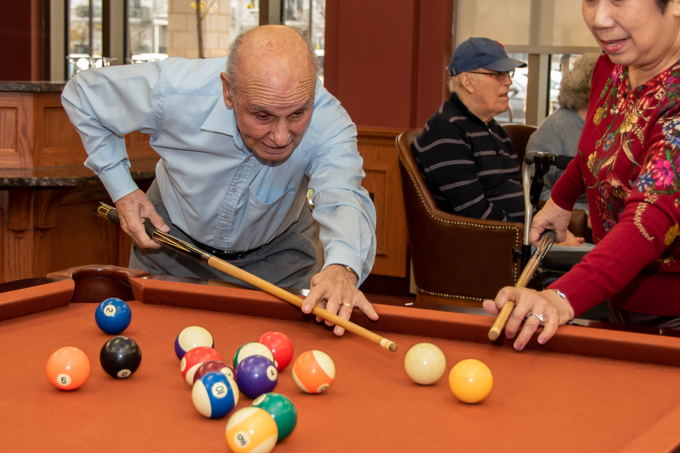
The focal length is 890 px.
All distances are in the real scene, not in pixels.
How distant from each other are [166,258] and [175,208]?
0.46 ft

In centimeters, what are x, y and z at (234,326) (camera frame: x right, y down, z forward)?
(-20, 19, 165)

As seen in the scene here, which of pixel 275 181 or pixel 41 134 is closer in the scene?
pixel 275 181

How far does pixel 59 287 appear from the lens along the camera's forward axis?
5.71 ft

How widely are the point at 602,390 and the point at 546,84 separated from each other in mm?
3884

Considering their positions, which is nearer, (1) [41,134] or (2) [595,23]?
(2) [595,23]

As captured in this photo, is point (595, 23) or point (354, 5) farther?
point (354, 5)

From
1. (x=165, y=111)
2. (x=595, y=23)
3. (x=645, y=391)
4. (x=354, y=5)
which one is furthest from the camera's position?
(x=354, y=5)

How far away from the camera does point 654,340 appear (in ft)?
4.71

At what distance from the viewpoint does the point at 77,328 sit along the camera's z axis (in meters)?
1.63

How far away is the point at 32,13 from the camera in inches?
242

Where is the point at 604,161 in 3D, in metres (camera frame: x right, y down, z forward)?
(0.50, -0.12, 1.69)

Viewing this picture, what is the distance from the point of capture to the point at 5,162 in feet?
11.4

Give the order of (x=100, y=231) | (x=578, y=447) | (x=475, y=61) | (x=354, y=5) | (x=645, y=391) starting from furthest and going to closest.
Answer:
1. (x=354, y=5)
2. (x=100, y=231)
3. (x=475, y=61)
4. (x=645, y=391)
5. (x=578, y=447)

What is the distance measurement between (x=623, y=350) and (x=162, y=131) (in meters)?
1.31

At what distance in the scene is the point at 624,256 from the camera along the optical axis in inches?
56.9

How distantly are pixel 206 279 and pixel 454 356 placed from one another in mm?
877

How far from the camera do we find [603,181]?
1.70 meters

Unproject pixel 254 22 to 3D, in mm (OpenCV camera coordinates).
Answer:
(-570, -1362, 5884)

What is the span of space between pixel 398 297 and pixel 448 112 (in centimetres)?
185

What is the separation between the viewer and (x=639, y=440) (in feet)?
3.34

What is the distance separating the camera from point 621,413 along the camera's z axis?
121 centimetres

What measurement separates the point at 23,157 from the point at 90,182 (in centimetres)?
32
